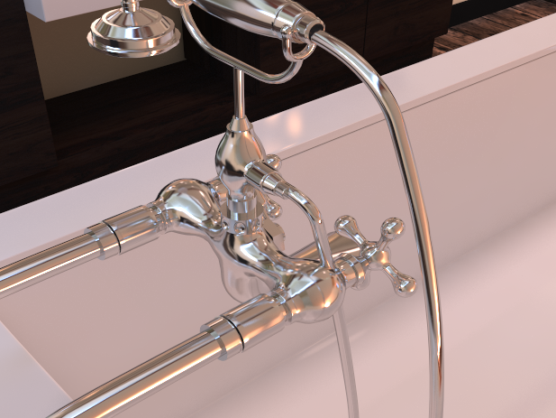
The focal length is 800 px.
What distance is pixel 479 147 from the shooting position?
1.42 m

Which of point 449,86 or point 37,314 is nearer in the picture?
point 37,314

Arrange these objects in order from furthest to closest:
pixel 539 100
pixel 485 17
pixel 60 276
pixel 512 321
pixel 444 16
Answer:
pixel 485 17 > pixel 444 16 > pixel 539 100 > pixel 512 321 > pixel 60 276

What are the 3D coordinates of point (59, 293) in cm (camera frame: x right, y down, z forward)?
(-25, 10, 95)

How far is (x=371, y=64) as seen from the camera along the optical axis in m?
2.57

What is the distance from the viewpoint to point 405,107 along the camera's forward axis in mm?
1213

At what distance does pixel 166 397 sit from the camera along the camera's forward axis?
1.15 meters

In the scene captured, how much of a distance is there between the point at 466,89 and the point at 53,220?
704 mm

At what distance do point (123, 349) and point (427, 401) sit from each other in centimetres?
47

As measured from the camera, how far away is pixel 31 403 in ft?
2.32

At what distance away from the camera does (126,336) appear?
41.6 inches

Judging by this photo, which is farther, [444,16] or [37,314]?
[444,16]

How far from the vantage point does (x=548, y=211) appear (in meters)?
1.64

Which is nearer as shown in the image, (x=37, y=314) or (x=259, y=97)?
(x=37, y=314)

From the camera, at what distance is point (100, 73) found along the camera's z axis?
7.69ft

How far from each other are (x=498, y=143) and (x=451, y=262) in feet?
0.78

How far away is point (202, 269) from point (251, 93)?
50.0 inches

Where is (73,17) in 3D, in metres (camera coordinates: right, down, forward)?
(-0.55, -0.51, 2.21)

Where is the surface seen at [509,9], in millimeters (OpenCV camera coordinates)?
(1036, -890, 3545)

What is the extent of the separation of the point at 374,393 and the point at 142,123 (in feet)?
3.79

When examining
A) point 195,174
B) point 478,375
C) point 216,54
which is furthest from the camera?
point 478,375

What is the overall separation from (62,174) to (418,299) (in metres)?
1.00

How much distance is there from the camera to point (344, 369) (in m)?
0.70
